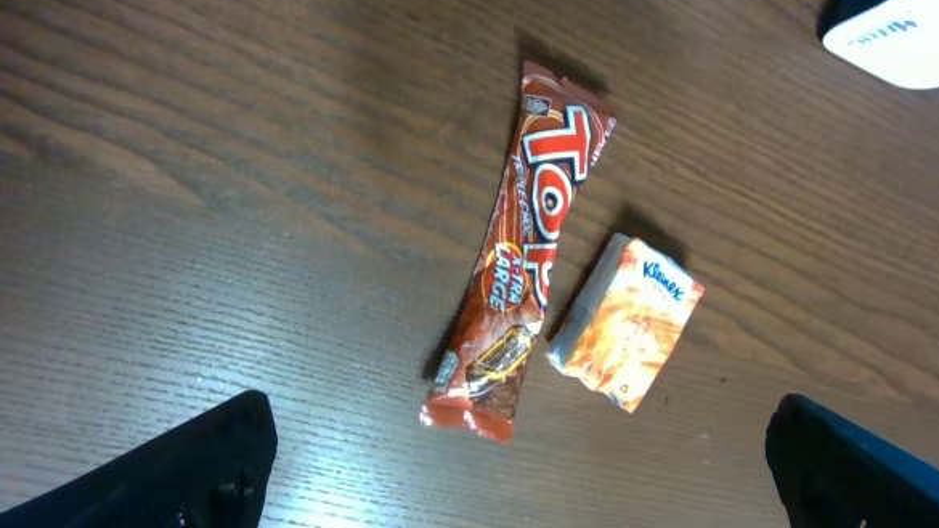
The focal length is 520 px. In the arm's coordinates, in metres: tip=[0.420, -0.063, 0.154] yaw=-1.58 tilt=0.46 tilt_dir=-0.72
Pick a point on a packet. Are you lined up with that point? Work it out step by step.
Packet: pixel (565, 124)
Where the gripper would land: (410, 275)
Gap right in the picture ≈ 0.062 m
Gap up in the picture ≈ 0.069 m
Picture right, in the arm's axes = (cos(yaw), sin(yaw)) = (cos(-1.58), sin(-1.58)) = (-0.009, -1.000)
Picture up, in the arm's axes = (-sin(yaw), cos(yaw)) = (1.000, -0.009)
Move = gap right * picture right + gap up * picture up = 0.062 * (-0.009, -1.000) + 0.069 * (1.000, -0.009) = (0.068, -0.063) m
Target = tip + move = (0.420, -0.063) + (0.068, -0.063) = (0.488, -0.126) m
Distance to move = sqrt(0.068^2 + (-0.063)^2) = 0.093 m
Lined up (within 0.02 m)? 0.093 >= 0.02, so no
